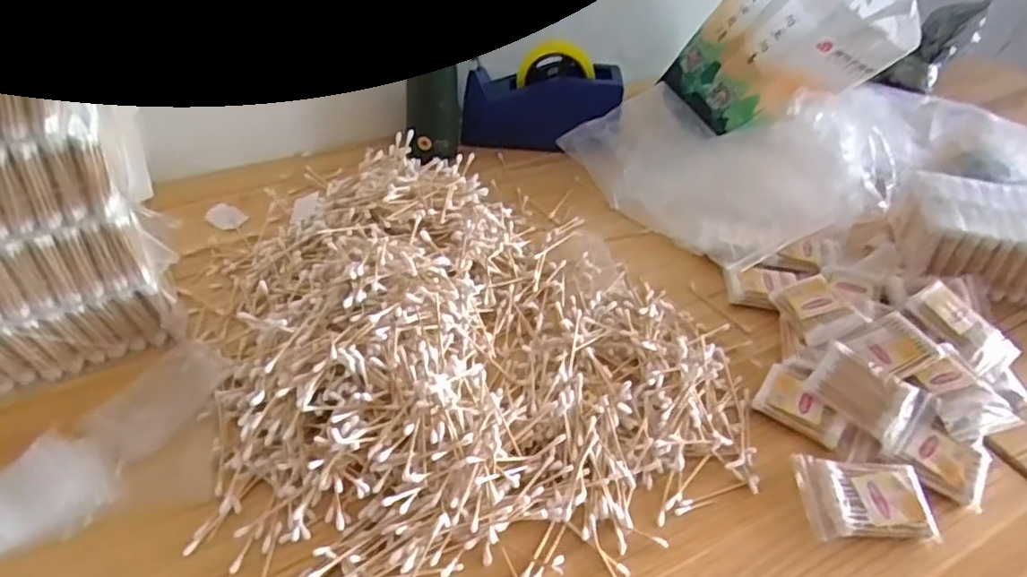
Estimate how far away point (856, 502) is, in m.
0.493
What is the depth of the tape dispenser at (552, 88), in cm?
82.8
